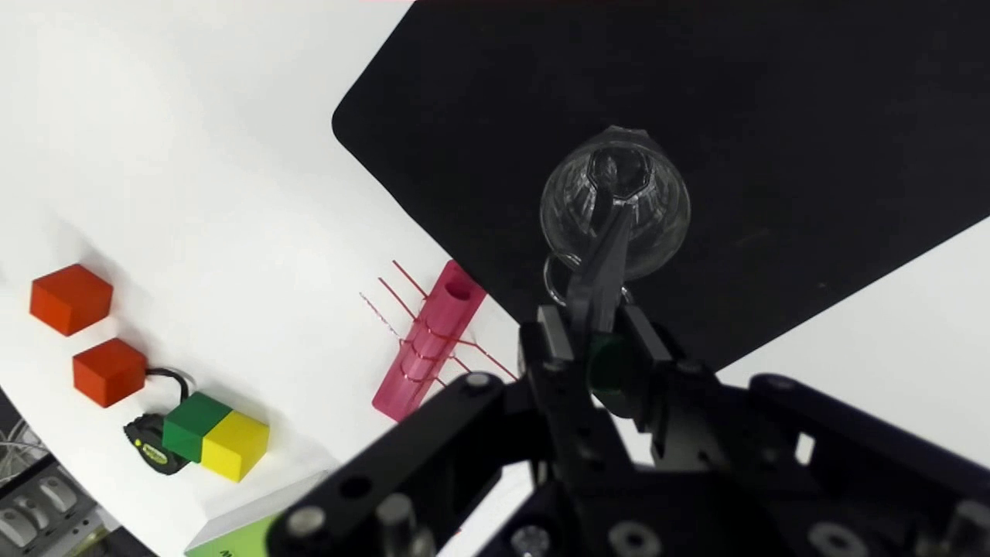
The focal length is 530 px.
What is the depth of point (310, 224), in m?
0.48
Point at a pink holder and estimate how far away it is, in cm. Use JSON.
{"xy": [430, 341], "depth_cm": 47.2}
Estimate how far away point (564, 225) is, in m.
0.29
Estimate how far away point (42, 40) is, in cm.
47.2
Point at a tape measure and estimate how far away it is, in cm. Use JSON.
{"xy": [154, 448], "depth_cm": 63.5}
